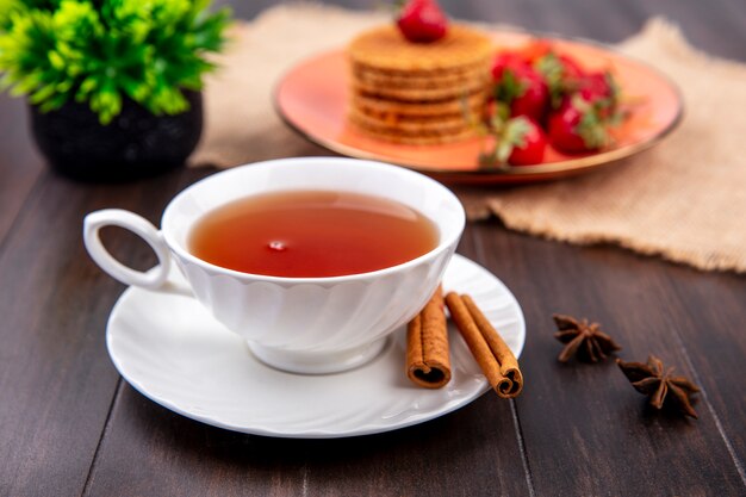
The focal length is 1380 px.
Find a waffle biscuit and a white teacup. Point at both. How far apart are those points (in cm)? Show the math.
Waffle biscuit: pixel (420, 54), depth ≈ 70.7 cm
White teacup: pixel (294, 304), depth ≈ 46.2 cm
Difference across the image ≈ 12.9 cm
Depth difference = 70.7 - 46.2 = 24.5 cm
Distance = sqrt(difference across the image^2 + depth difference^2) = sqrt(12.9^2 + 24.5^2) = 27.7 cm
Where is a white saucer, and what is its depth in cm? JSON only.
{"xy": [281, 398], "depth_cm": 47.7}
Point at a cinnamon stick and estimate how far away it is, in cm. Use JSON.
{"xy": [486, 346], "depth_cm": 48.8}
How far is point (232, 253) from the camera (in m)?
0.494
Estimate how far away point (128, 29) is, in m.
0.626
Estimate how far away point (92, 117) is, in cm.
65.5
